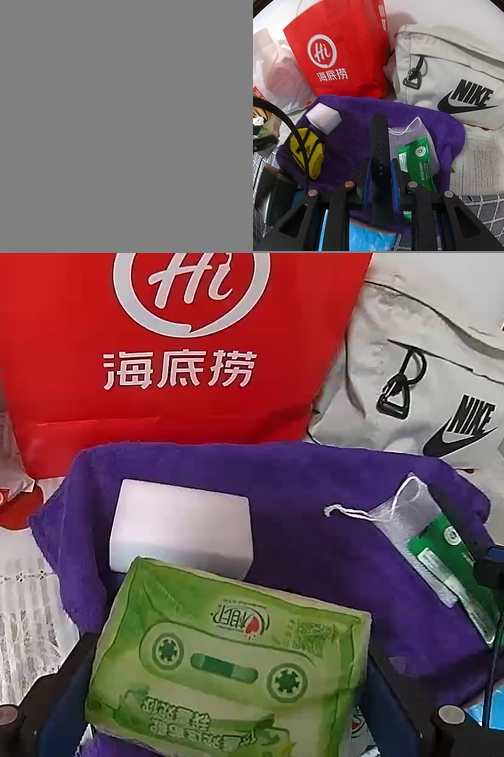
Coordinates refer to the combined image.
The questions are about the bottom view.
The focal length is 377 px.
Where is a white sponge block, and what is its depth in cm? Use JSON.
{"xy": [181, 532], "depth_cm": 21.1}
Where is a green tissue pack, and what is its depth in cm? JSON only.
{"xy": [234, 660], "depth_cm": 9.3}
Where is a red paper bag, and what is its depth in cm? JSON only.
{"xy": [172, 287], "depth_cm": 16.8}
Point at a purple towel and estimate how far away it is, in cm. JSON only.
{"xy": [295, 507], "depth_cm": 28.6}
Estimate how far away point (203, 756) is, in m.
0.08
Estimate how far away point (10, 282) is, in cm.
13.5
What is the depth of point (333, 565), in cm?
26.4
